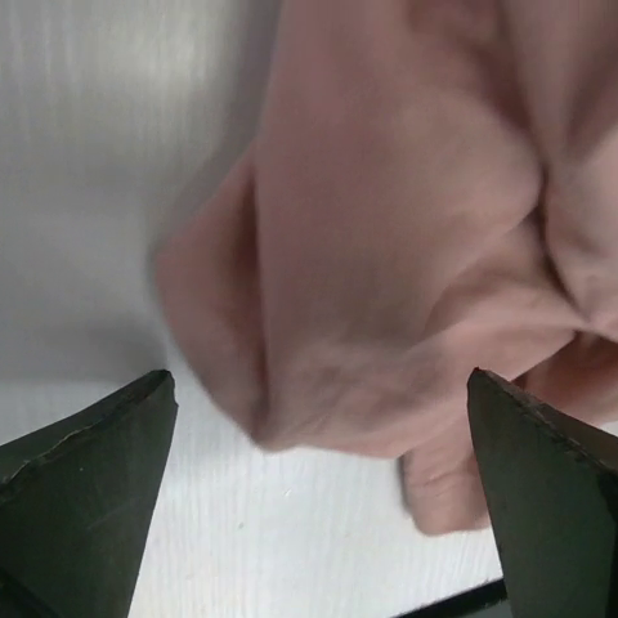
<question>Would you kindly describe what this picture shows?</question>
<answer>A crumpled dusty-pink cloth lies on a pale, slightly shiny surface, with two dark gripper fingers reaching in from the lower corners.</answer>
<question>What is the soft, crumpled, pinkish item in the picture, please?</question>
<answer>A piece of fabric</answer>
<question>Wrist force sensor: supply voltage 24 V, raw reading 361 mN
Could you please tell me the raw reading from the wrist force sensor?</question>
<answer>The raw reading is 361 mN.</answer>
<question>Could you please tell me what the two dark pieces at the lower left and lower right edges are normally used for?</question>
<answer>Gripping and picking up objects</answer>
<question>Forward distance along the gripper's pointing direction, fingertips to the shirt seen at [447, 232]? Measure in mm. Roughly is fine.</question>
<answer>9 mm.</answer>
